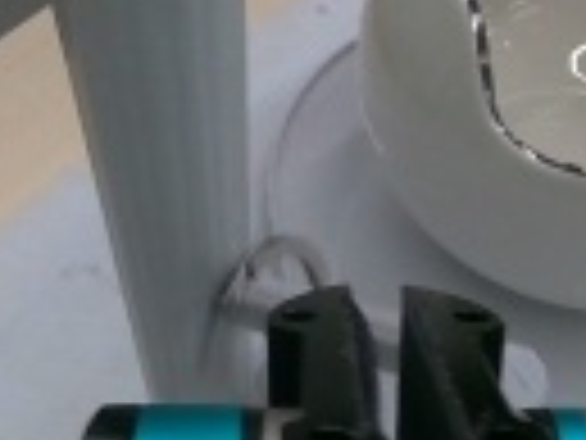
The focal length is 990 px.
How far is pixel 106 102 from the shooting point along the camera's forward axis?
0.109m

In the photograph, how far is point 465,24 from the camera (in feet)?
0.724

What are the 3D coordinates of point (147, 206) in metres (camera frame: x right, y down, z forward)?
(-0.018, -0.001, 0.123)

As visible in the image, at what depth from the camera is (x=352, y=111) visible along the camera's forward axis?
1.065ft

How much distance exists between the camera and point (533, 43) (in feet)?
0.986

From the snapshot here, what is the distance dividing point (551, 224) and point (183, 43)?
0.141 metres

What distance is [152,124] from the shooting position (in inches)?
4.37

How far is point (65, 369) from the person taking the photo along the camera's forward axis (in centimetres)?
28.0

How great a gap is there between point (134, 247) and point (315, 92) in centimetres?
20.6

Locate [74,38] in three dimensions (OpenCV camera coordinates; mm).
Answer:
(-22, -18, 104)

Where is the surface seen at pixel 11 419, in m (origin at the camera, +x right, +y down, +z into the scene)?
(-0.079, 0.056, 0.270)

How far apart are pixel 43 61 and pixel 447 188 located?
199 mm

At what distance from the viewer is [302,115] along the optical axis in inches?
12.77

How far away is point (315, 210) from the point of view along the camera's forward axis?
300 millimetres

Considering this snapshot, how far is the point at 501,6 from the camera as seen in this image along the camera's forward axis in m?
0.290

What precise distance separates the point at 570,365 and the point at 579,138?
7.7cm
